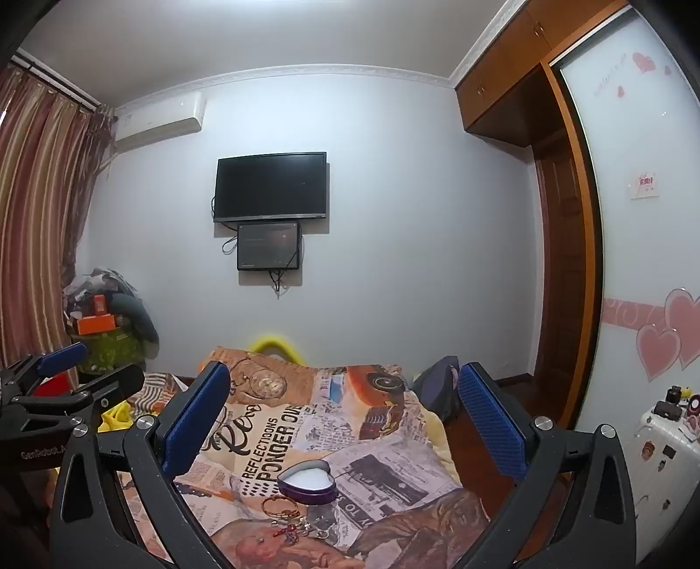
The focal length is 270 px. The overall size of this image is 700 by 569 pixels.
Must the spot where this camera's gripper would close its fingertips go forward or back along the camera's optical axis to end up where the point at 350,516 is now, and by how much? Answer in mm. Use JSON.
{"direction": "forward", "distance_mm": 173}

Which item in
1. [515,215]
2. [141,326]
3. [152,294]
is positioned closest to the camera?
[141,326]

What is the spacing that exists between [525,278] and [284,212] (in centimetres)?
186.7

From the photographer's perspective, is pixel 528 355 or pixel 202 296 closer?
pixel 202 296

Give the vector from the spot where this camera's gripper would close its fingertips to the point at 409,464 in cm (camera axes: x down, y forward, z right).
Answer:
(30.3, 30.6, 13.2)

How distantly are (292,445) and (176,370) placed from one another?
5.269ft

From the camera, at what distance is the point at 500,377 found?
184.5cm

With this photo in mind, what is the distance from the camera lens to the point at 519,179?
174.3 centimetres

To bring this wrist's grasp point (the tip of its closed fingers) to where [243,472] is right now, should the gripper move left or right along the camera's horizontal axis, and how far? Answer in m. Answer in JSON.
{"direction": "left", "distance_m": 0.190}

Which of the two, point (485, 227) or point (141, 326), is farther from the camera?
point (485, 227)

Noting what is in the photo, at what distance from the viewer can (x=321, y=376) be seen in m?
1.050

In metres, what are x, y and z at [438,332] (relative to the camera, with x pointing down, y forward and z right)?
(0.297, 1.764, 0.671)

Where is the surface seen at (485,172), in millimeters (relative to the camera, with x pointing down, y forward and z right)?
(-900, 1718, 1110)

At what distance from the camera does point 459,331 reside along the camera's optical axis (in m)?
1.776

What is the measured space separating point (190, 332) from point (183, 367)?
28.2 cm

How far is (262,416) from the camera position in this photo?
0.610 m

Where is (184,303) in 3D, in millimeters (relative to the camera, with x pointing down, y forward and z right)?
(98, 1635, -1075)

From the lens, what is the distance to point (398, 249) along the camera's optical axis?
67.23 inches

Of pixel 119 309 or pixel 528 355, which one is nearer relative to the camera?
pixel 119 309

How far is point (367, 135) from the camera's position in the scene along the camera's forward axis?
64.91 inches

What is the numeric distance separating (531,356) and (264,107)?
2.893 meters

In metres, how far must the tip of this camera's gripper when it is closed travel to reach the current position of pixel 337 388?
0.885

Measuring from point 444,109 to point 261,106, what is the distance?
140.0 cm

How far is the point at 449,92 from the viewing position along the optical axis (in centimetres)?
166.2

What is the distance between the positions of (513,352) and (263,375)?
1939 mm

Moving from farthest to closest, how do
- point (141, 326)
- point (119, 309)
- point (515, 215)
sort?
point (515, 215)
point (141, 326)
point (119, 309)

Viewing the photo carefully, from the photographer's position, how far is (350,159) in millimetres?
1654
